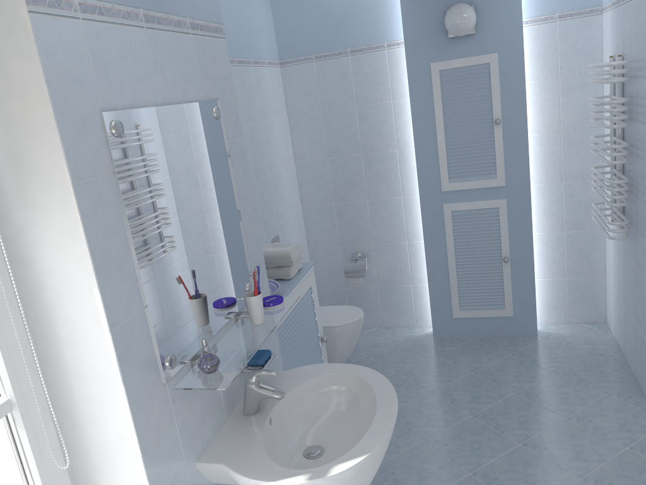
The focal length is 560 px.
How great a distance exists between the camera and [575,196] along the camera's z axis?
368cm

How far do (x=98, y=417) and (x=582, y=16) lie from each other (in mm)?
3436

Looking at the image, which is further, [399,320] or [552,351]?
[399,320]

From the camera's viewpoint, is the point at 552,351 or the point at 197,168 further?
the point at 552,351

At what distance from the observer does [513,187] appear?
3567 millimetres

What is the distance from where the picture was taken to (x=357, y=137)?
3.93 metres

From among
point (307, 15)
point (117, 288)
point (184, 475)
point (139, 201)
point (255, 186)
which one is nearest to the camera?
point (117, 288)

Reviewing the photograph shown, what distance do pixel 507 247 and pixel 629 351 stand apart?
93 cm

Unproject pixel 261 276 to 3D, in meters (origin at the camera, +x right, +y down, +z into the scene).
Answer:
(-0.23, 0.13, 2.08)

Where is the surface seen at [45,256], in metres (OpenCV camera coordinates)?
(-0.61, 0.03, 1.23)

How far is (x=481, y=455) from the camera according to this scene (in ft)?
8.87

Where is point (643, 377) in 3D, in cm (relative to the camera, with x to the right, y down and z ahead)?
(171, 72, 297)

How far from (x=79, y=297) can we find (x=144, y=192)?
0.31m

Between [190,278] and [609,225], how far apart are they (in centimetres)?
296

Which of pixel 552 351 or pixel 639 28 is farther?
pixel 552 351

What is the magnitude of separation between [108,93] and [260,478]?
102 cm

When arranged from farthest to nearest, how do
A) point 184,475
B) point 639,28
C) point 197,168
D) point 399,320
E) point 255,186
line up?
1. point 399,320
2. point 255,186
3. point 639,28
4. point 197,168
5. point 184,475

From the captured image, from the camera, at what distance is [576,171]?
3.63 metres

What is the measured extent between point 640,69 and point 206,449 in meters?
2.55

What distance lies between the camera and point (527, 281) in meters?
3.71

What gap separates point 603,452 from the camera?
2599mm

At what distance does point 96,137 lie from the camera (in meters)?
1.24

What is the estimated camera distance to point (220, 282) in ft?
5.74
